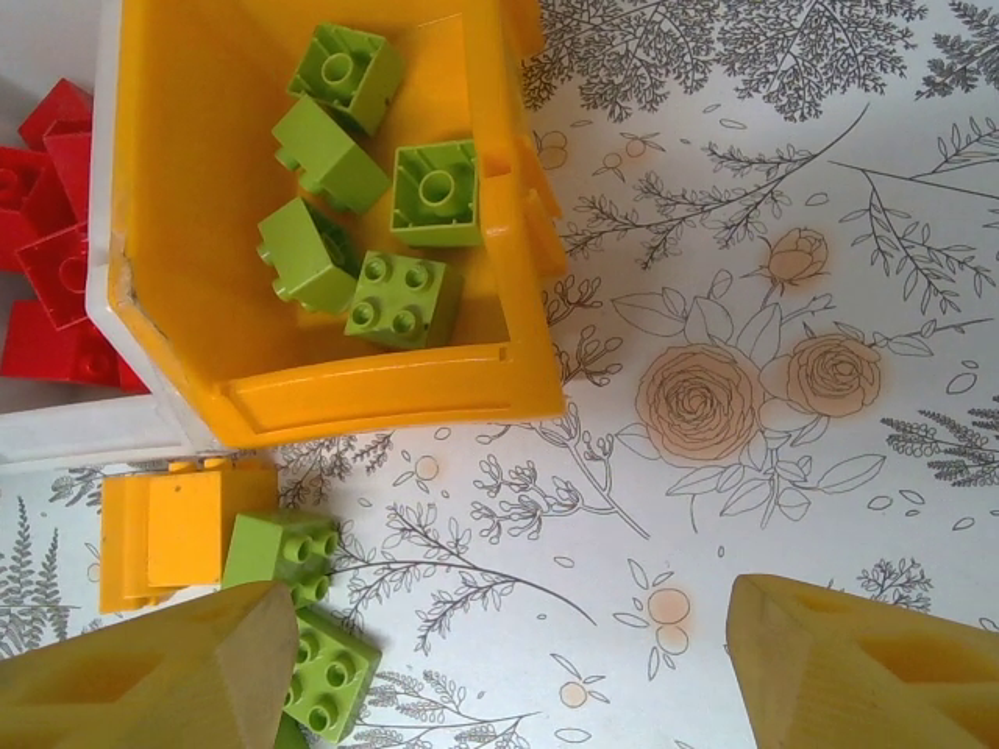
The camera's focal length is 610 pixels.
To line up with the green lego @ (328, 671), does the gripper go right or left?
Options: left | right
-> left
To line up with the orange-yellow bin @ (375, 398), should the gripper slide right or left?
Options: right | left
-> left
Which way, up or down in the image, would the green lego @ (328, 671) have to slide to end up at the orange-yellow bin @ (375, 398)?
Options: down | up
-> up
